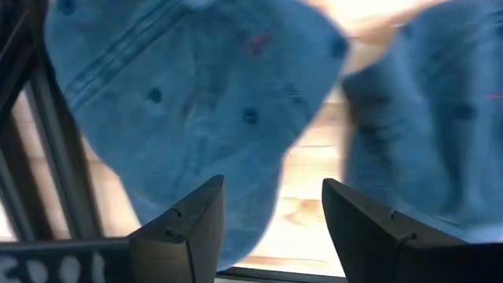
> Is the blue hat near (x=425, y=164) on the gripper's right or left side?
Pretty sure it's right.
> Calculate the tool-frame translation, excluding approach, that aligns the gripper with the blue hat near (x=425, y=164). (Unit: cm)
Shift 11.6 cm to the right and 2.2 cm down.
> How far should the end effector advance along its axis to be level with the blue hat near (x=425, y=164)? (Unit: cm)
About 7.3 cm along the axis.
